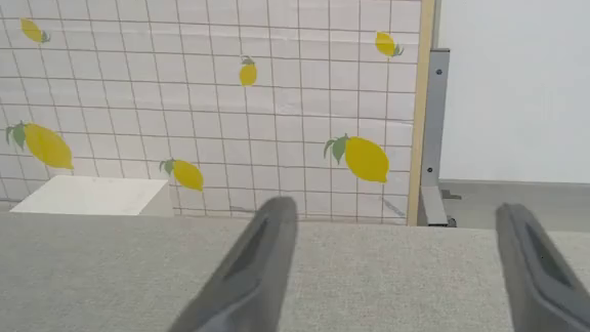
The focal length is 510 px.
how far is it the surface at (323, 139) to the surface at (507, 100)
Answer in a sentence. Taking depth into account, the surface at (323, 139) and the surface at (507, 100) are 40.0cm apart.
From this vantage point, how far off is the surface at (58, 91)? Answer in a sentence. From the lens, the surface at (58, 91) is about 96.7cm away.
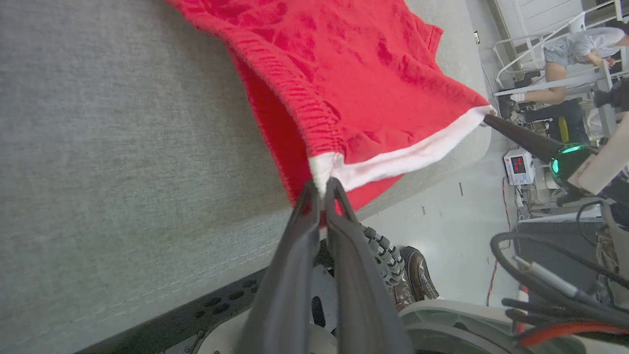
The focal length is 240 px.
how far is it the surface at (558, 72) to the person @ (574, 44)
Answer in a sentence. Taking depth into account, the surface at (558, 72) and the person @ (574, 44) are 23.5cm apart.
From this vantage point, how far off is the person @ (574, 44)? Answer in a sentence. From the lens, the person @ (574, 44) is about 191.1cm away.
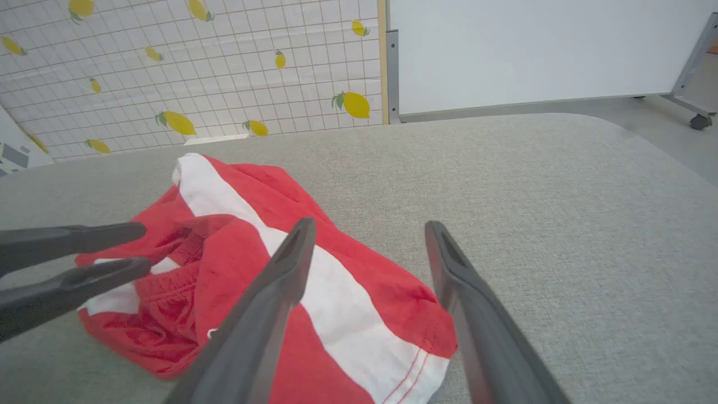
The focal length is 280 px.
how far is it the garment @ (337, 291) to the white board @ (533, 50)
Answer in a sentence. Taking depth into account, the garment @ (337, 291) and the white board @ (533, 50) are 112.8cm apart.
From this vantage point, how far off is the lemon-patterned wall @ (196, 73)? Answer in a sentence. From the lens, the lemon-patterned wall @ (196, 73) is about 81.2cm away.
